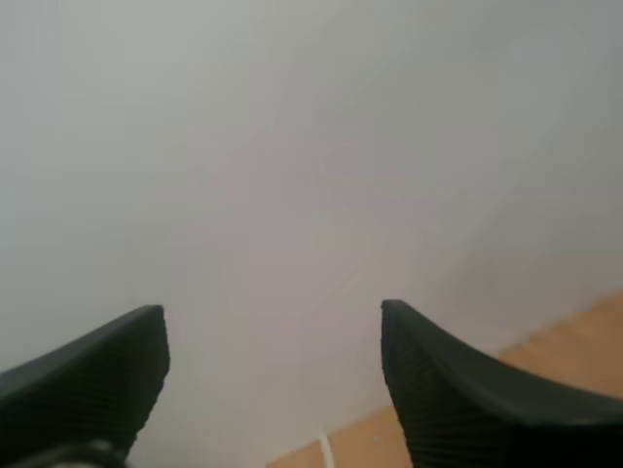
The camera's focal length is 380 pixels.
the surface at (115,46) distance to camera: 26.0 cm
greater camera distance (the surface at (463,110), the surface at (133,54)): the surface at (463,110)
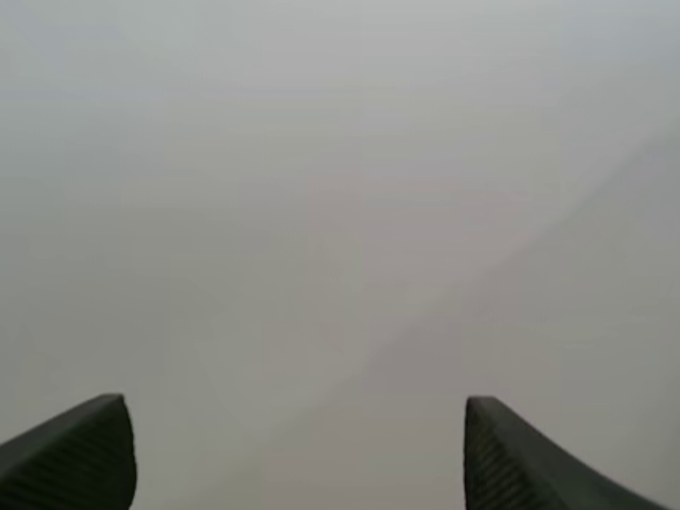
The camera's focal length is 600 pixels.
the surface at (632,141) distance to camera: 38.0 cm
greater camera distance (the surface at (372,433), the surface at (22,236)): the surface at (372,433)
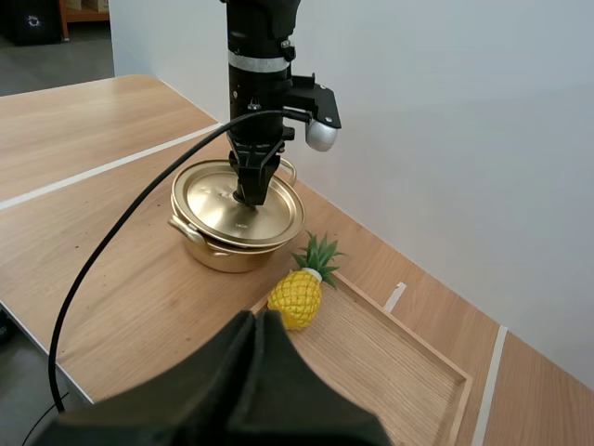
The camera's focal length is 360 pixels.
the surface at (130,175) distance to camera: 53.5 cm
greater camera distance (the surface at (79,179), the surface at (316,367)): the surface at (79,179)
